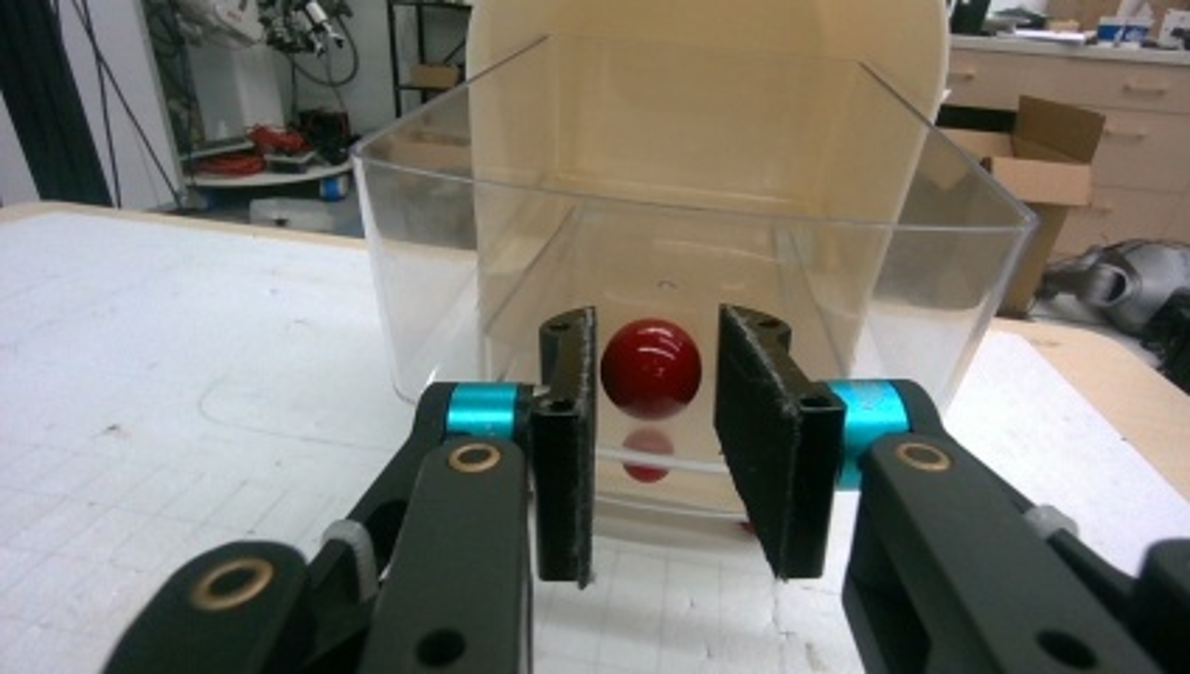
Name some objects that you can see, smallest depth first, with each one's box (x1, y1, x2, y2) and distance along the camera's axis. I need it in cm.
cardboard box: [946, 95, 1106, 317]; 182.3 cm
beige drawer cabinet: [949, 37, 1190, 256]; 204.3 cm

